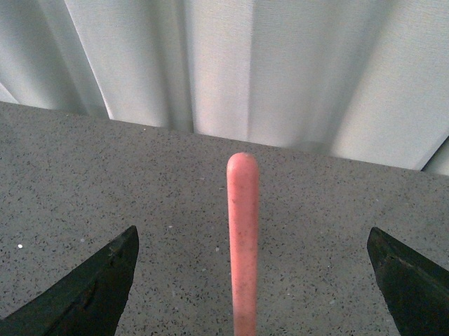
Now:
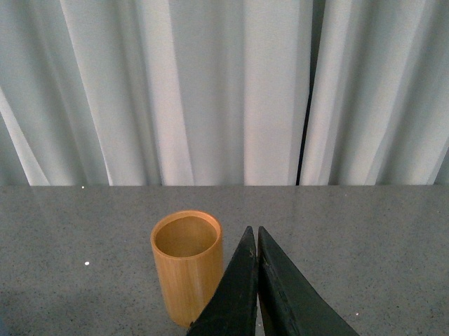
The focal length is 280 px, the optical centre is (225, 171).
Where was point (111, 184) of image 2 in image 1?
[111, 118]
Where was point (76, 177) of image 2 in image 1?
[59, 95]
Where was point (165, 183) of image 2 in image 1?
[199, 131]
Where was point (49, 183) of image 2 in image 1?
[17, 101]
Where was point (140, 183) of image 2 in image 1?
[158, 124]
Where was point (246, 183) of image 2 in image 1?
[338, 154]
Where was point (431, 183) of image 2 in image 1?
out of view
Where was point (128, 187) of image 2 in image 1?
[137, 128]
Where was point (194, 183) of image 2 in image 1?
[248, 138]
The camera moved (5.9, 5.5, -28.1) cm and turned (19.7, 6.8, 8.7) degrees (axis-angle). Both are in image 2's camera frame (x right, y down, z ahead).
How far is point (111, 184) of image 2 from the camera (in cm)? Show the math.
In image 1: (111, 118)
Lens distortion: small
With the camera's turn undone = (111, 118) rotated by (-19.7, -6.8, -8.7) degrees = (70, 237)
Disparity in y = 237 - 184 = 53 px
Pixels from centre = 237 - 171 = 66 px
Depth = (focal length × move down - pixels from centre × move ahead) / disparity = (280 × 5.5 - 66 × (-28.1)) / 53 = (1540 - (-1854.6)) / 53 = 3394.6 / 53 = 64.0 cm
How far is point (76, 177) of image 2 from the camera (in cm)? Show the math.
In image 1: (59, 95)
Lens distortion: small
With the camera's turn undone = (59, 95) rotated by (-19.7, -6.8, -8.7) degrees = (11, 221)
Disparity in x = 11 - 76 = -65 px
Pixels from centre = 11 - 225 = -214 px
Depth = (focal length × move right - pixels from centre × move ahead) / disparity = (280 × 5.9 - (-214) × (-28.1)) / (-65) = (1652 - 6013.4) / (-65) = -4361.4 / (-65) = 67.1 cm
